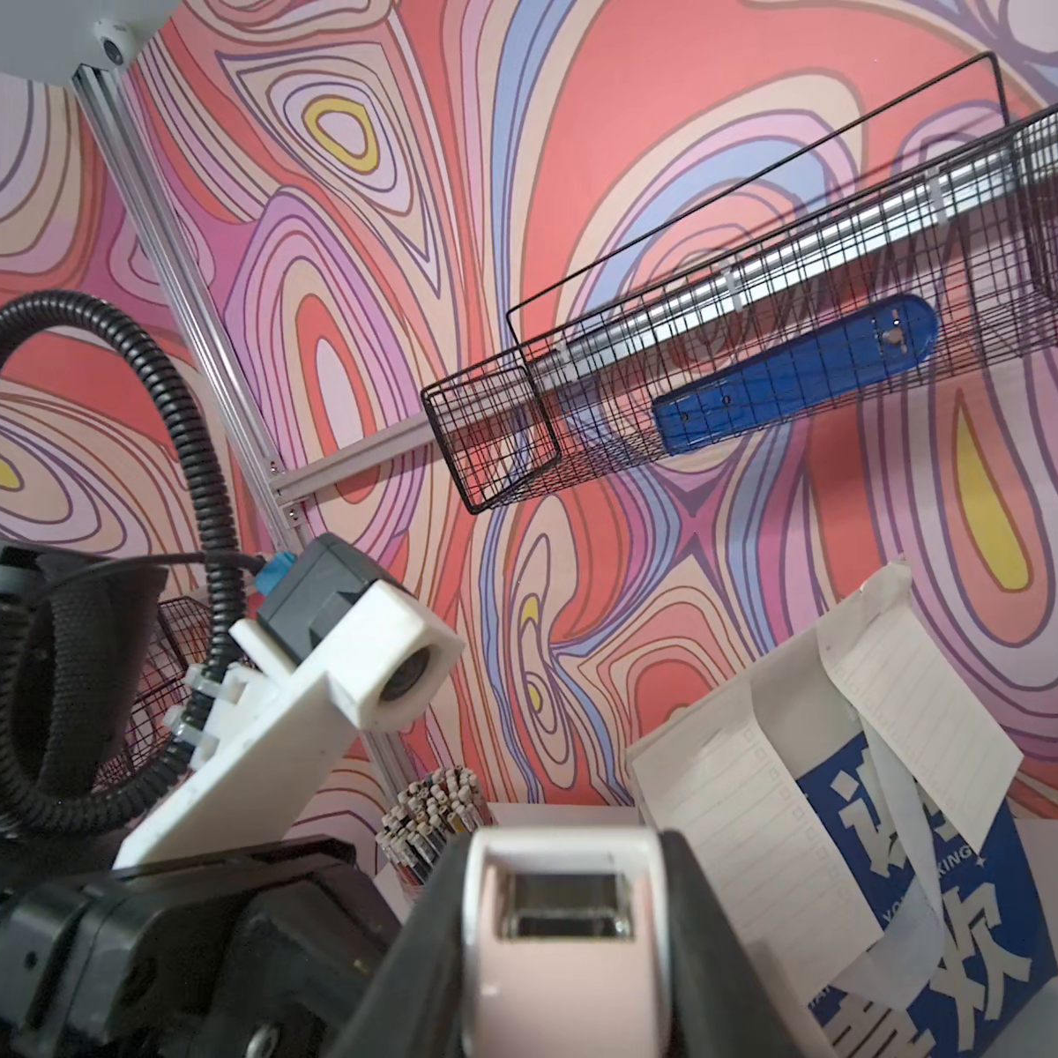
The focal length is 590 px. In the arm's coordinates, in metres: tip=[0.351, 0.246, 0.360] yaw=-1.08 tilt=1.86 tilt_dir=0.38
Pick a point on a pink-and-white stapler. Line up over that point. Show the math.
Pink-and-white stapler: at (560, 962)
Going straight down, the gripper lands at: (577, 865)
Gap right in the image ~ -0.003 m
Gap up in the image ~ -0.014 m
Image right, in the arm's axes = (cos(yaw), sin(yaw)) = (cos(-1.08), sin(-1.08)) = (0.471, -0.882)
Image up, in the arm's axes = (-sin(yaw), cos(yaw)) = (0.882, 0.471)
Move = gap right * image right + gap up * image up = -0.003 * (0.471, -0.882) + (-0.014) * (0.882, 0.471) = (-0.014, -0.004) m
New position = tip + move = (0.351, 0.246) + (-0.014, -0.004) = (0.337, 0.242) m
Length of the move = sqrt((-0.014)**2 + (-0.004)**2) = 0.015 m
Lined up before moving (within 0.02 m)? 0.015 < 0.02, so yes
